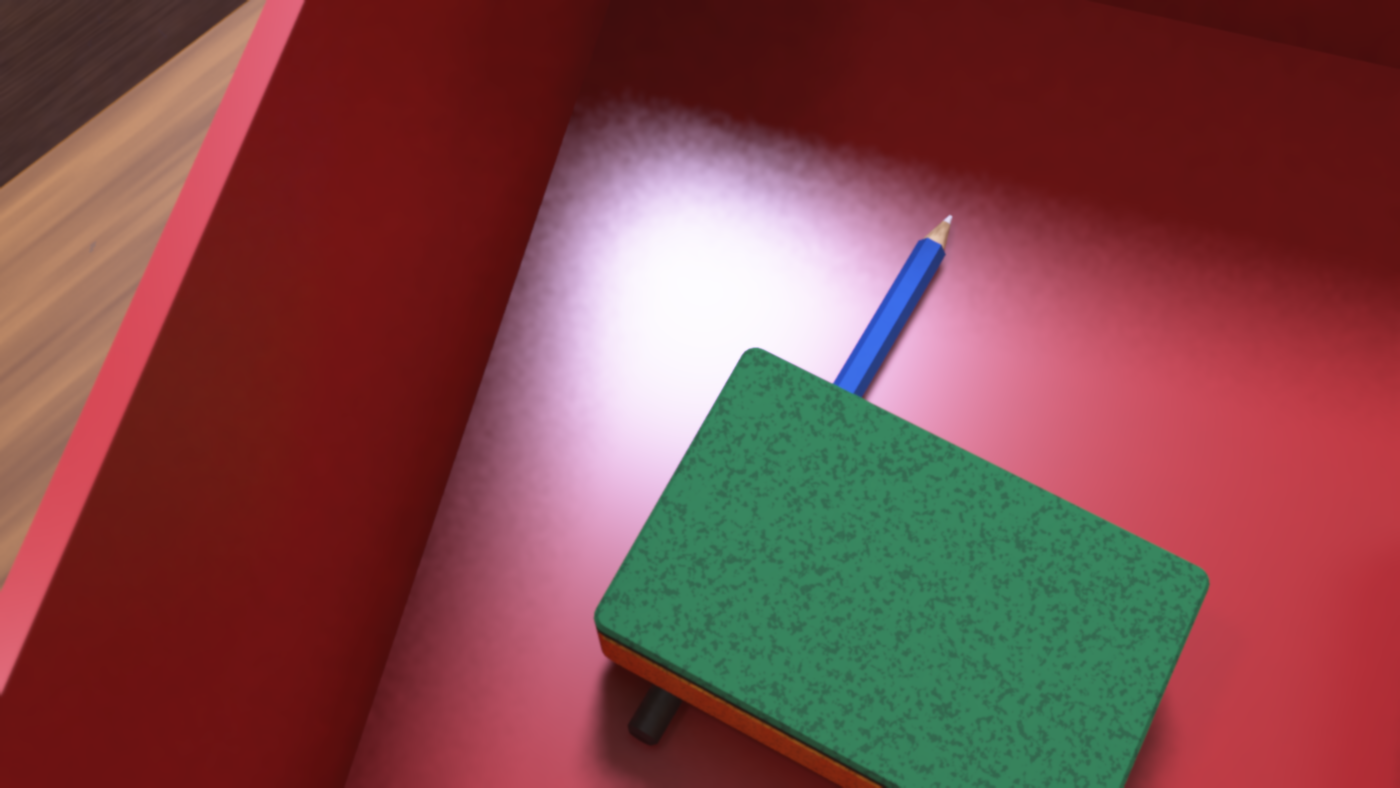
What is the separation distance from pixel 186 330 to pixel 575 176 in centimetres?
20.4

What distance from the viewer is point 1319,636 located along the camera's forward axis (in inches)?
13.42

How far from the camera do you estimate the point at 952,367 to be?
1.196 feet

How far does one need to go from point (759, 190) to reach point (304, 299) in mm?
177

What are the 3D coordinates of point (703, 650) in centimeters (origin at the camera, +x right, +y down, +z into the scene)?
(0.1, 5.0, 29.6)

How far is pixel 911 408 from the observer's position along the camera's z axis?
14.17 inches

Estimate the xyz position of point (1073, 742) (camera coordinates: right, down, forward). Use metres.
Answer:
(0.071, 0.066, 0.291)

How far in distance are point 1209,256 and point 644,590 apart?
17.4 cm

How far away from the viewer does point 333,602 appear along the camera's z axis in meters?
0.280

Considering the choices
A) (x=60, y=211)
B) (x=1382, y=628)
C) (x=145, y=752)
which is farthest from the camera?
(x=60, y=211)

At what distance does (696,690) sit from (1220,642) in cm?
12.2

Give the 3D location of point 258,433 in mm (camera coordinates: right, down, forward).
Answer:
(-64, 6, 220)

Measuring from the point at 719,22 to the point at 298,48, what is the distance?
0.217 meters

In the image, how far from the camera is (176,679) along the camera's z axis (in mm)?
211

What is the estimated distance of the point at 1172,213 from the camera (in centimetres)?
38.3

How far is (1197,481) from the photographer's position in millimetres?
355

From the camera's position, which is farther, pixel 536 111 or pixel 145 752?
pixel 536 111

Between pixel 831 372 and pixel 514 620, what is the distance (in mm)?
95

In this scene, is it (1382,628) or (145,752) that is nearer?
(145,752)

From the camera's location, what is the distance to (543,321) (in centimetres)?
36.6

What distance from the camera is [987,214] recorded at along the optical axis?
1.251 feet

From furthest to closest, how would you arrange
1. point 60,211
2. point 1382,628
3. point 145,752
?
point 60,211 → point 1382,628 → point 145,752
